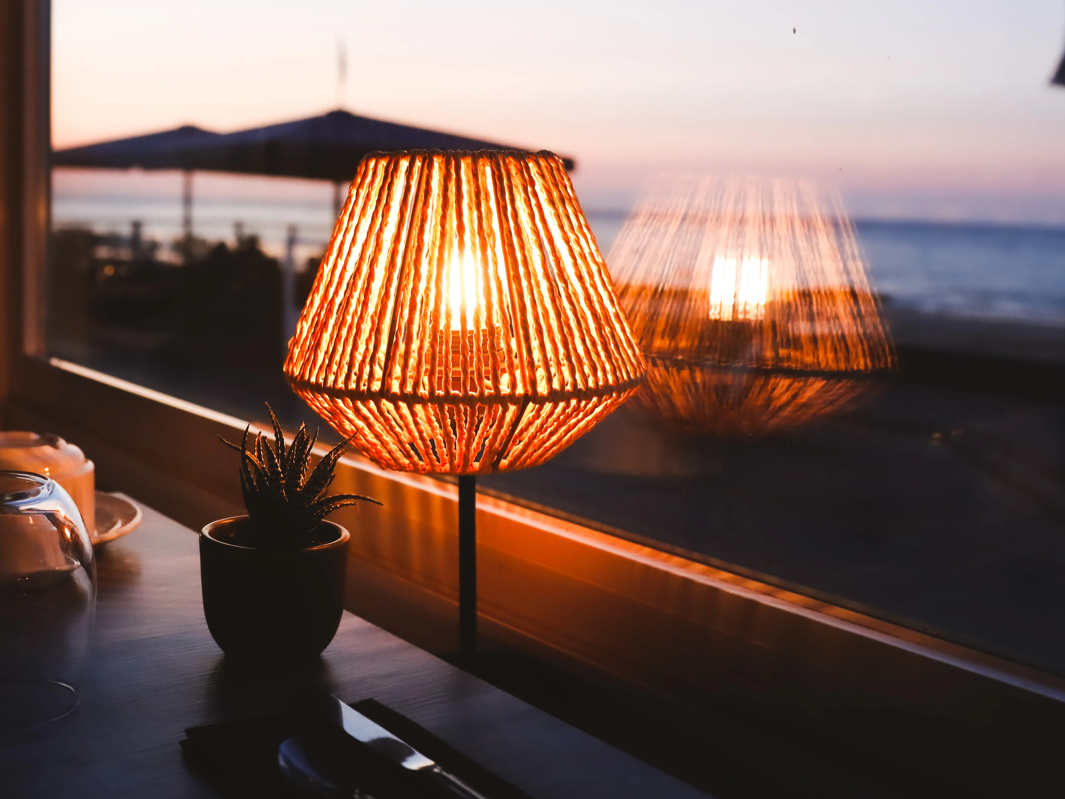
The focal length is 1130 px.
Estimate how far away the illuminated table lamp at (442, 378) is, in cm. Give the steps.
Edges: (467, 150), (467, 652)
Physical span ≈ 32.3 cm
Span in pixels = 652 - 150 = 502 px
Depth = focal length * physical span / span in pixels = 1130 * 32.3 / 502 = 72.7 cm
